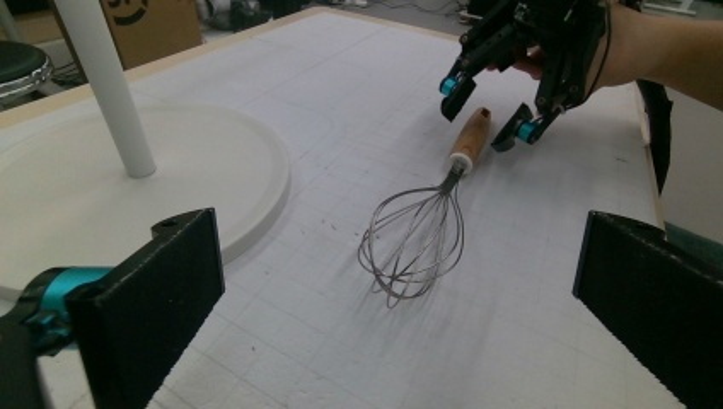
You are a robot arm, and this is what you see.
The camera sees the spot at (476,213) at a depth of 27.6 cm.
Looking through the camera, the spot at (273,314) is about 19.9 cm away.
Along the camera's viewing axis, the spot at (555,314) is 21.4 cm out.
